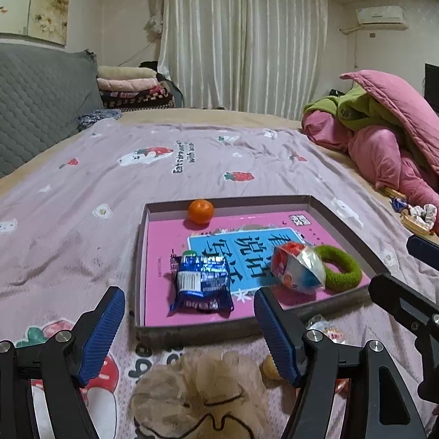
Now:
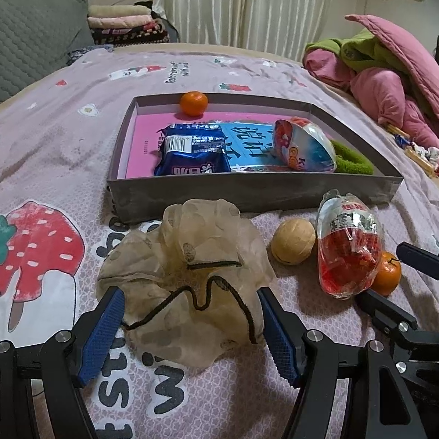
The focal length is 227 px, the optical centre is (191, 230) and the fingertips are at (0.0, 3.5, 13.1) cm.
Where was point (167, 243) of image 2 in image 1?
[187, 379]
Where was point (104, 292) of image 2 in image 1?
[138, 406]
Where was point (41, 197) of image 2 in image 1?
[71, 315]
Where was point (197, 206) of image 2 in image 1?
[208, 355]
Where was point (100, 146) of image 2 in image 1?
[118, 263]
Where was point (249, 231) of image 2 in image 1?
[247, 368]
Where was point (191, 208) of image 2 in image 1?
[204, 358]
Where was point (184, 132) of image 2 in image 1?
[194, 267]
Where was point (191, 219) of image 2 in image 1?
[205, 367]
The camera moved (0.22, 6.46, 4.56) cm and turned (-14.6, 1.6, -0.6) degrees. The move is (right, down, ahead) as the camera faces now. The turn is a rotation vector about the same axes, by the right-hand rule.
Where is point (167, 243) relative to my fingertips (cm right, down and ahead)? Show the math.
Match in image 1: (187, 379)
Lens distortion: too large to triangulate
Depth ~ 11.3 cm
Right of the camera = (x - centre x) * depth / focal length = (167 - 191) * 11.3 / 227 = -1.2 cm
Down from the camera = (y - centre y) * depth / focal length = (243 - 230) * 11.3 / 227 = 0.6 cm
Offset = (right, down, depth) - fingertips = (-1.2, 0.6, 11.3) - (0.0, 3.5, 13.1) = (-1.2, -2.9, -1.8) cm
Between the fingers? no
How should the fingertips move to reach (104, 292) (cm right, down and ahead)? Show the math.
Match in image 1: (138, 406)
Lens distortion: too large to triangulate
Depth ~ 11.2 cm
Right of the camera ~ -4.7 cm
Down from the camera ~ 3.3 cm
Offset = (right, down, depth) - fingertips = (-4.7, 3.3, 11.2) - (0.0, 3.5, 13.1) = (-4.7, -0.2, -1.9) cm
Between the fingers? maybe
